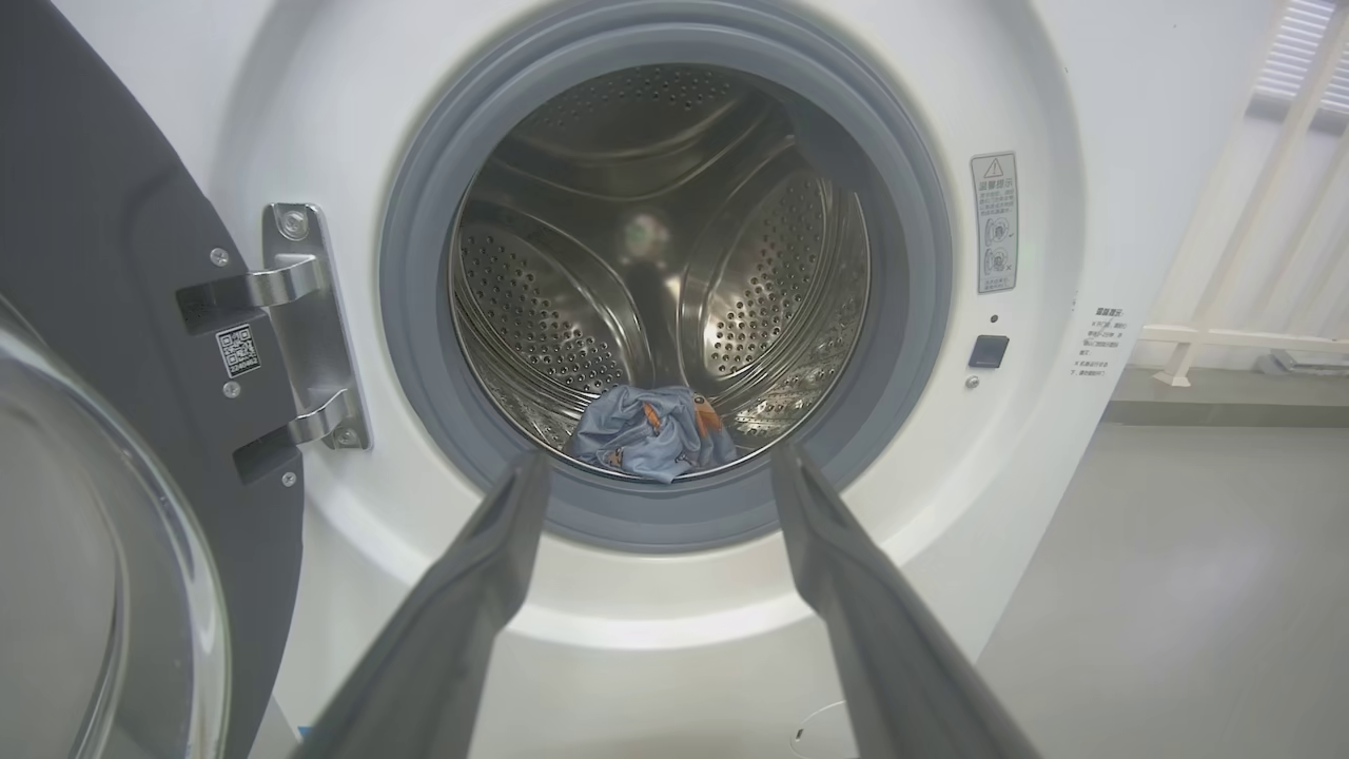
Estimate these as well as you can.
### how wide would u say the blue printed garment is
Measure in inches. A rough figure will do. Digits only.
3

### Need the blue printed garment's length. Measure in inches. A rough figure will do. Digits only.
6

### Can you tell how far the white railing is from the camera, in inches? A rough figure will do. Digits only.
52

### Depth to the blue printed garment, please. Measure in inches. A rough figure will do. Digits only.
18

